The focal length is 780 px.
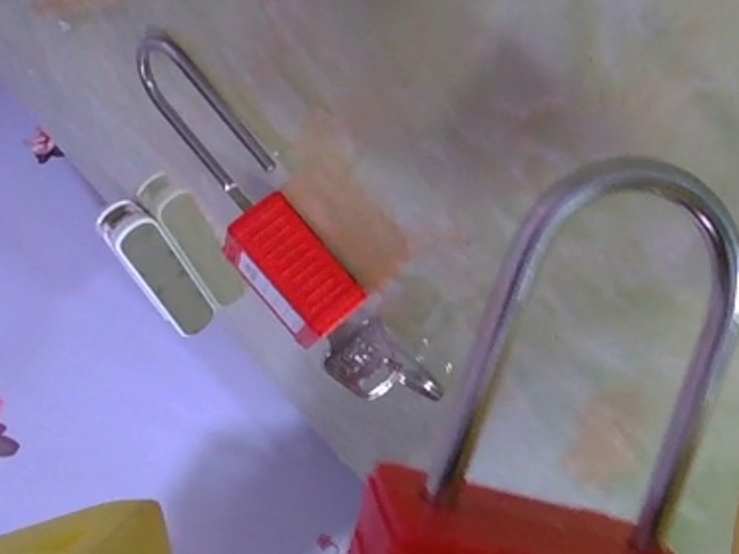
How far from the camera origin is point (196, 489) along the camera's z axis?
0.68 metres

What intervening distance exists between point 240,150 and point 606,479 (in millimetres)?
148

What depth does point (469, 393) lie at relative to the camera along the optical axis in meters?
0.09

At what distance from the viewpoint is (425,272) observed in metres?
0.20

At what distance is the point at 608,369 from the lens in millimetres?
159

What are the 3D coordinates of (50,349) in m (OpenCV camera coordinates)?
(-0.267, 0.060, 0.680)

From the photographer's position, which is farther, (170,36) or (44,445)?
(44,445)

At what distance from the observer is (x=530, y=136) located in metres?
0.12

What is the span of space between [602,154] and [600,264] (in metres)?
0.03

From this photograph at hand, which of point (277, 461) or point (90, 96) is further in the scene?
point (277, 461)

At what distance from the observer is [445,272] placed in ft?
0.62

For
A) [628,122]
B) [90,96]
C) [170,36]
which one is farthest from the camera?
[90,96]

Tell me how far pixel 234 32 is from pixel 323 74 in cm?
3.6

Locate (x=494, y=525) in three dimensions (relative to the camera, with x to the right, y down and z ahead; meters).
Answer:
(0.014, 0.028, 0.088)

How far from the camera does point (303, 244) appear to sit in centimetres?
24.5

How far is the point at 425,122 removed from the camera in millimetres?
146

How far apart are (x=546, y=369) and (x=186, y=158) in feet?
0.62

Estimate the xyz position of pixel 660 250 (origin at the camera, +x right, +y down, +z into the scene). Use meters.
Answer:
(0.045, -0.004, 0.117)

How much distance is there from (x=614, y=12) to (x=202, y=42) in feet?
0.47

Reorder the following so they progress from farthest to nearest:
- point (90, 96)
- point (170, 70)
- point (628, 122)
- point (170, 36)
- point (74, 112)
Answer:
point (74, 112)
point (90, 96)
point (170, 70)
point (170, 36)
point (628, 122)

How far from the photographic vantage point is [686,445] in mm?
94

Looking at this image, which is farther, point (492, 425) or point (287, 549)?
point (287, 549)

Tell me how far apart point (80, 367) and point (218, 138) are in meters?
0.48
